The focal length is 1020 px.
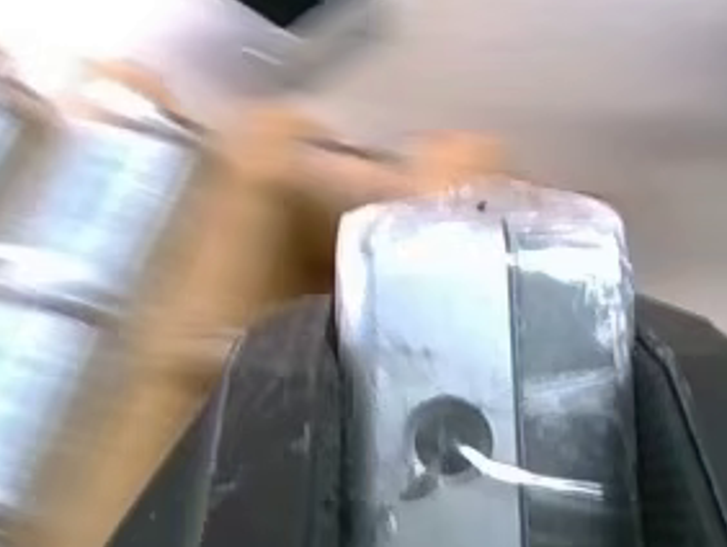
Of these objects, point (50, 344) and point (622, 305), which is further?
point (50, 344)

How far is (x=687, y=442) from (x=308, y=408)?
0.088 ft

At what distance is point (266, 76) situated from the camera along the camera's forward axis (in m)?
0.28

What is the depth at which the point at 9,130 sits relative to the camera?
236 mm

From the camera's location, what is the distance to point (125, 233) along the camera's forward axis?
21.1 cm

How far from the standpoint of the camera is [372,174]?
22.0 centimetres

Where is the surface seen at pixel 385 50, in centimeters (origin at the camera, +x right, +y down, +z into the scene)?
(0.6, -6.2, 28.3)

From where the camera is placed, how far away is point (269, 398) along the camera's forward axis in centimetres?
7.6

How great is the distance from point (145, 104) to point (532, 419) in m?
0.17

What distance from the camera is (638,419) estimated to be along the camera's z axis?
79mm

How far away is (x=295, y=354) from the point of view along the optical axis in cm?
8.2

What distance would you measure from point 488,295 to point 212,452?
0.084 ft

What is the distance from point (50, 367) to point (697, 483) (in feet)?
0.50

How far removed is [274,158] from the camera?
0.756 feet

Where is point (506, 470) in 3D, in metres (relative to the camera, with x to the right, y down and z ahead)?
(0.011, 0.015, 0.077)

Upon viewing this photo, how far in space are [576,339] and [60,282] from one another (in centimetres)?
14.4

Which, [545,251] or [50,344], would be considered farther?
[50,344]

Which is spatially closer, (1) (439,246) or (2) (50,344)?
(1) (439,246)

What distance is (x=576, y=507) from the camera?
7.6 centimetres

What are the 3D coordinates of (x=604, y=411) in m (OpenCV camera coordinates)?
(0.019, 0.011, 0.079)

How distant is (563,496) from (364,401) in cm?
1.7
